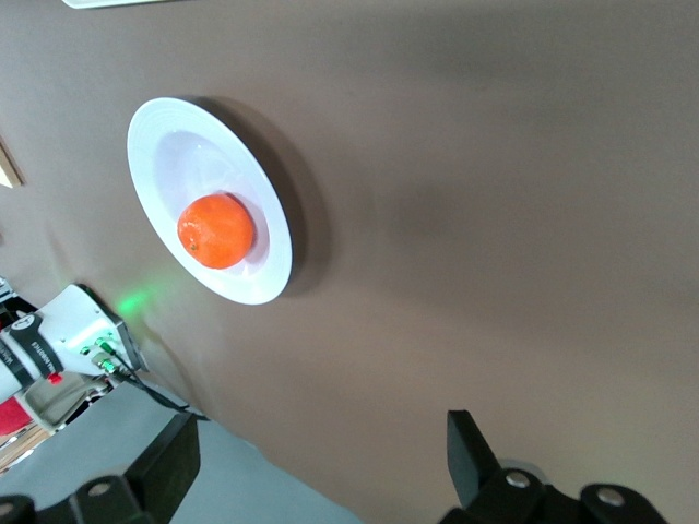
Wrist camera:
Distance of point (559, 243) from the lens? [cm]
27.2 cm.
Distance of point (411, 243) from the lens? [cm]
33.9 cm.
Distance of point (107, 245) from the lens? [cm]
68.4 cm.
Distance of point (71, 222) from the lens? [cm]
71.8 cm.
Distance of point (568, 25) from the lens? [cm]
21.1 cm.
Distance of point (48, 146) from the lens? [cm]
61.3 cm.
